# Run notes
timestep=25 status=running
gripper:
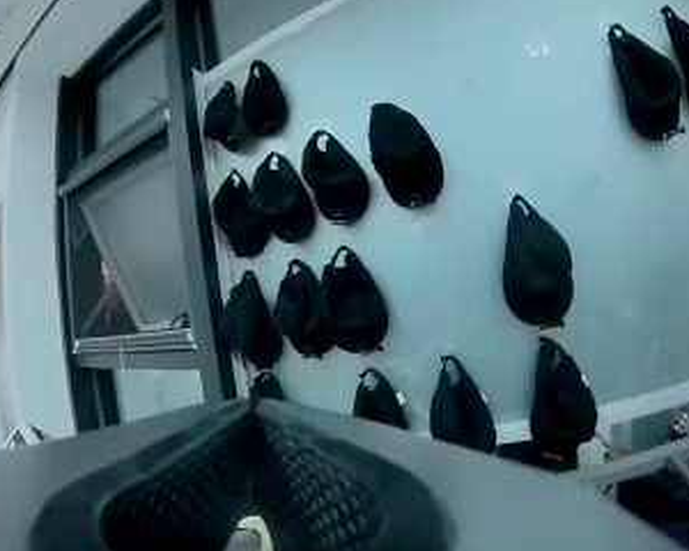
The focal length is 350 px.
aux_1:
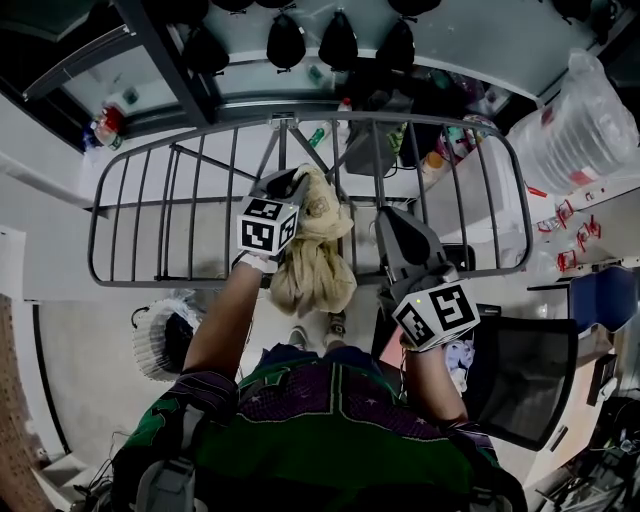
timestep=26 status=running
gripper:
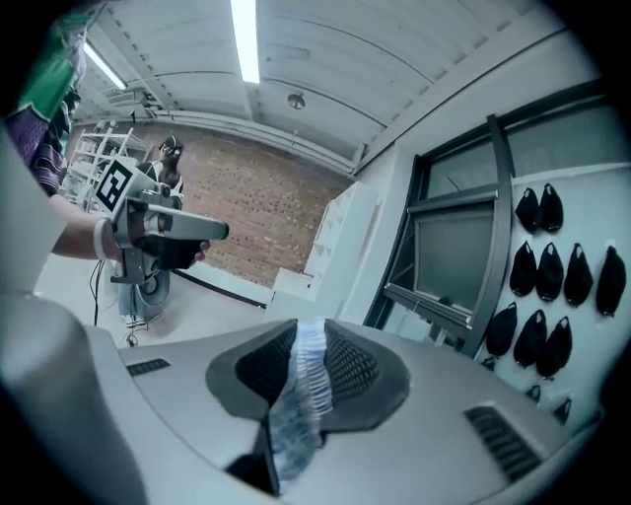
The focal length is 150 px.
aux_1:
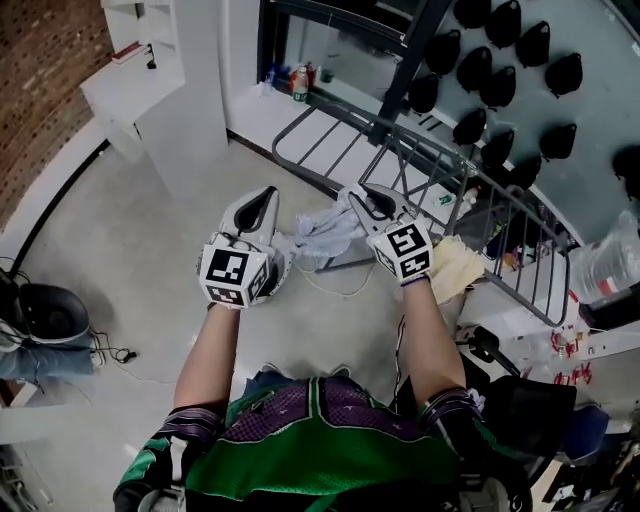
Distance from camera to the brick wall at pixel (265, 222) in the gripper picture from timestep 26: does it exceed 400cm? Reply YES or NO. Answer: NO
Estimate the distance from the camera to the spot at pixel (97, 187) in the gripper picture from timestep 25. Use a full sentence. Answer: The camera is 131.7cm from the spot at pixel (97, 187) in the gripper picture from timestep 25.
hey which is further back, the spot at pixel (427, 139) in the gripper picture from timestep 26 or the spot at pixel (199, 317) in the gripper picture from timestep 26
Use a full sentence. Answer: My answer is the spot at pixel (199, 317) in the gripper picture from timestep 26.
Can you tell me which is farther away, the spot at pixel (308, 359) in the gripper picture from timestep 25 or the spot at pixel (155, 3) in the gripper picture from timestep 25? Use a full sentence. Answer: The spot at pixel (155, 3) in the gripper picture from timestep 25 is deeper.
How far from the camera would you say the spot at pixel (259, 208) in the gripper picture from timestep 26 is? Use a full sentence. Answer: The spot at pixel (259, 208) in the gripper picture from timestep 26 sits about 226.4cm away.
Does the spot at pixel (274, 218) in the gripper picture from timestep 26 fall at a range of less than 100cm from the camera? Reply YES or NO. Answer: NO
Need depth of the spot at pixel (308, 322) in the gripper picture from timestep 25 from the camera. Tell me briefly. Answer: Close to 85.9cm.
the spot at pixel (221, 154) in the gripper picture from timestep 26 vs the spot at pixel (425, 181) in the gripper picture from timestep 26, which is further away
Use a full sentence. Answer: The farther one is the spot at pixel (221, 154) in the gripper picture from timestep 26.
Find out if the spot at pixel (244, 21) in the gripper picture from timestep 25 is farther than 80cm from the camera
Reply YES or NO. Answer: YES
